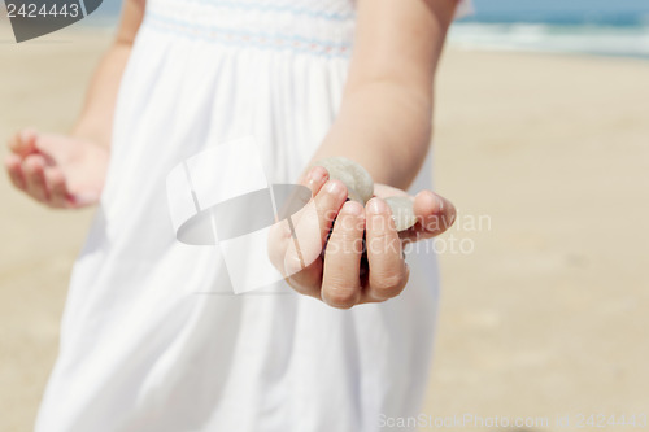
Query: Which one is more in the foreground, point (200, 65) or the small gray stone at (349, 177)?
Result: small gray stone at (349, 177)
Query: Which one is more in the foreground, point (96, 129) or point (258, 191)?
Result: point (258, 191)
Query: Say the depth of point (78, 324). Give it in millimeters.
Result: 564
